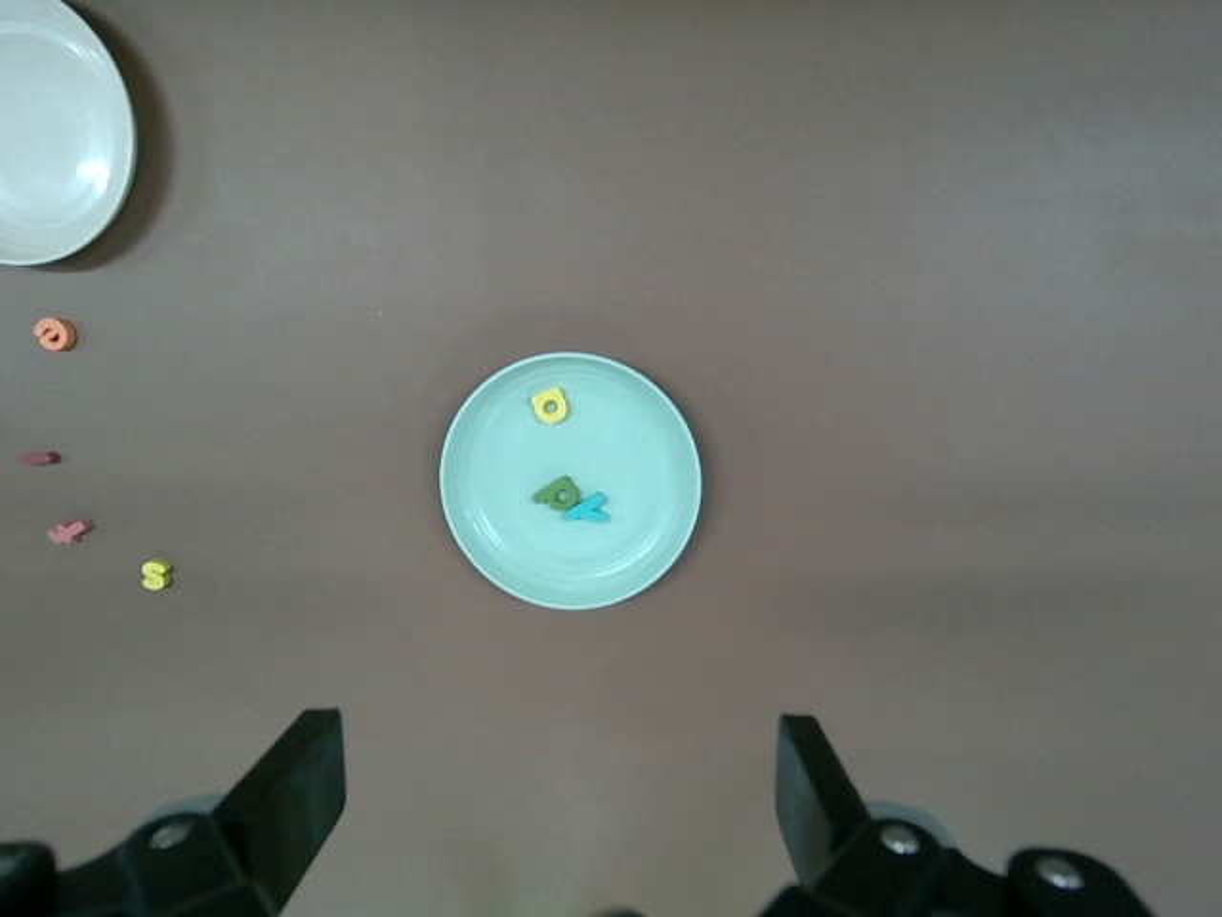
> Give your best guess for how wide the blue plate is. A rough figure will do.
0.20 metres
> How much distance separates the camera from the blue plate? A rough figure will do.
0.57 metres
